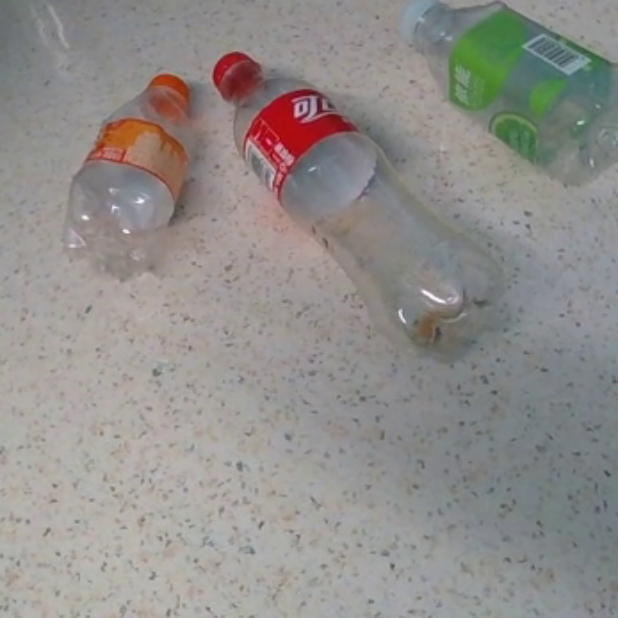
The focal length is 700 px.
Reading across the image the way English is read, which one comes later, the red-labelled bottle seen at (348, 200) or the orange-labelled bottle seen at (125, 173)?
the red-labelled bottle
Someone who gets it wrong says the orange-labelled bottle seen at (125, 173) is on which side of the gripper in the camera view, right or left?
right
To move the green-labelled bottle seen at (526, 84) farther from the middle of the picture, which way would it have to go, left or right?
right
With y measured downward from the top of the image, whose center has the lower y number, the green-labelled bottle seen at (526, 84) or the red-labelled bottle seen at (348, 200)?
the green-labelled bottle
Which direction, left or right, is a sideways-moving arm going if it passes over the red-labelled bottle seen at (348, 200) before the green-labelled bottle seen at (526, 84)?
right
